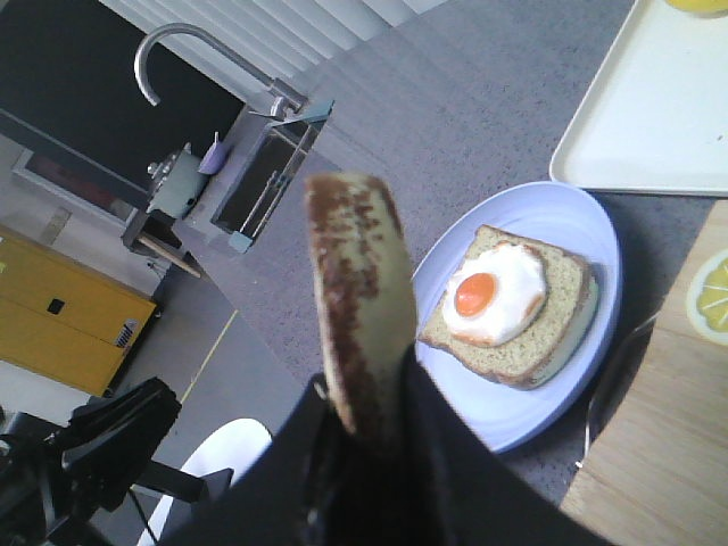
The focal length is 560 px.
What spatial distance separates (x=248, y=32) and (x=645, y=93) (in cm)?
136.8

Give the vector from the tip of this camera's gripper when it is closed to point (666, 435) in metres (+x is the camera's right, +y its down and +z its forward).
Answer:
(0.150, 0.056, 0.166)

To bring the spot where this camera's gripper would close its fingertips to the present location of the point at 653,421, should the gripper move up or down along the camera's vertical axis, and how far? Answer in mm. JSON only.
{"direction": "down", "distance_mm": 51}

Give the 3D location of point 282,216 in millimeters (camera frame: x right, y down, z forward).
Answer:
(-149, -83, 1070)

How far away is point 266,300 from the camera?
35.38 inches

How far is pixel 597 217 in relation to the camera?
0.37 meters

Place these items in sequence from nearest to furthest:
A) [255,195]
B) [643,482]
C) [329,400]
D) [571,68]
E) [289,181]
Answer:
1. [329,400]
2. [643,482]
3. [571,68]
4. [289,181]
5. [255,195]

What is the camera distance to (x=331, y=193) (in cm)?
10.9

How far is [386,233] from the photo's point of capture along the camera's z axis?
0.10 m

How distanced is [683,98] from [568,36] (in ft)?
0.68

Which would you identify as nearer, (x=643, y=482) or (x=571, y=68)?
(x=643, y=482)

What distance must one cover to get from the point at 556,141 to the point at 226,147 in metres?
1.76

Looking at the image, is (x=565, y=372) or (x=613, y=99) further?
(x=613, y=99)

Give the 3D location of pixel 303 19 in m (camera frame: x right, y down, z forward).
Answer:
(-0.138, -0.576, 1.353)

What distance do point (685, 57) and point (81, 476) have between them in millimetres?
580

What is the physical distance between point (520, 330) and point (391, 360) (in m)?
0.30

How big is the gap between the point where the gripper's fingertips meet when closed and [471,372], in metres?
0.33

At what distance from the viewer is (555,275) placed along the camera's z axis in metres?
0.38

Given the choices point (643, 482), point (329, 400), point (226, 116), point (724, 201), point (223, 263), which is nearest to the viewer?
point (329, 400)

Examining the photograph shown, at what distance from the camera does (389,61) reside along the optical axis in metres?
1.02

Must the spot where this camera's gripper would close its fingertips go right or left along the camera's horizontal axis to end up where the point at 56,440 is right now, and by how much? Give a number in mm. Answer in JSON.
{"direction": "left", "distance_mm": 257}

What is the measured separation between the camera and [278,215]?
3.596 feet

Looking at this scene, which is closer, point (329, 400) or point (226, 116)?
point (329, 400)

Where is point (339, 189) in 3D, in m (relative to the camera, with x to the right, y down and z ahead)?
(-0.004, -0.014, 0.110)

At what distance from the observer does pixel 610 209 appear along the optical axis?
409 millimetres

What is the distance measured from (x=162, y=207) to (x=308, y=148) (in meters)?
1.06

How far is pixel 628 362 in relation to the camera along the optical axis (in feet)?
1.07
